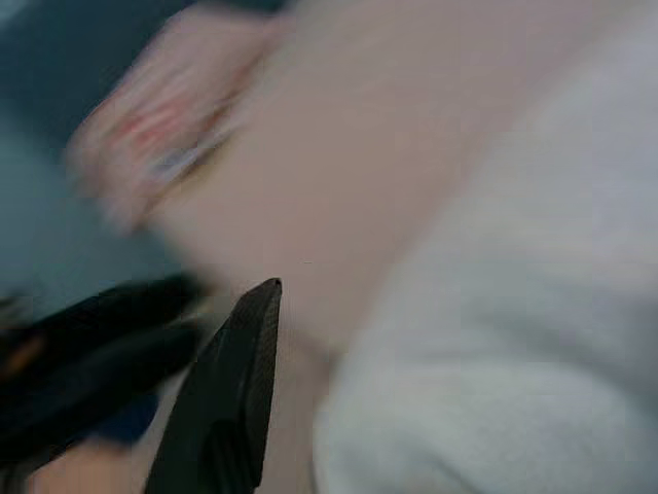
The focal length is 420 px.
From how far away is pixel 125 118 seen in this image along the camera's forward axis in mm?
874

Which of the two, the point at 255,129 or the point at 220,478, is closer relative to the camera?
the point at 220,478

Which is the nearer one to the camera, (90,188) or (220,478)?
(220,478)

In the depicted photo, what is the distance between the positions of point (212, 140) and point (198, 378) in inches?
32.86

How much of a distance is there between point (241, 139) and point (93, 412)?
2.487 ft

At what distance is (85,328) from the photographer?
0.167 m

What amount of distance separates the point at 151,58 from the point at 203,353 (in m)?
0.961

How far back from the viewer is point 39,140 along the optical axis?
0.944 metres

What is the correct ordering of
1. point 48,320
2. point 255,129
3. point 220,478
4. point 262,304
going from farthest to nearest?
point 255,129 > point 48,320 > point 262,304 > point 220,478

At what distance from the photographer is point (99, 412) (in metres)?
0.139

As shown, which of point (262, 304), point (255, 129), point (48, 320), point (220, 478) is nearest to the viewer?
point (220, 478)

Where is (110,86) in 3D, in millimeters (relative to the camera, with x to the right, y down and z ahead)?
(-511, -361, 962)

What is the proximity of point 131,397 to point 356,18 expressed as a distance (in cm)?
91.2

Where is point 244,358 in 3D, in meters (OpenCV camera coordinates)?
(-0.016, 0.023, 0.080)

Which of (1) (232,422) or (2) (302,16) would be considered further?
(2) (302,16)

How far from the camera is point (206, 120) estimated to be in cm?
87.4

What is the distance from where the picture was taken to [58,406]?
0.134 m

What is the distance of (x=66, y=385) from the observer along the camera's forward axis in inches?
5.41

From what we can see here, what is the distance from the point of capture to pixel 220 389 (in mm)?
74

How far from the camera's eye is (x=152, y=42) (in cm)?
92.6

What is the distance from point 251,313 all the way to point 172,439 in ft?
0.097

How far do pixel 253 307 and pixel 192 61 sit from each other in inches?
36.44

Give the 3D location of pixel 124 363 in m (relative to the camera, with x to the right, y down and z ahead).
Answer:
(-0.071, 0.043, 0.143)
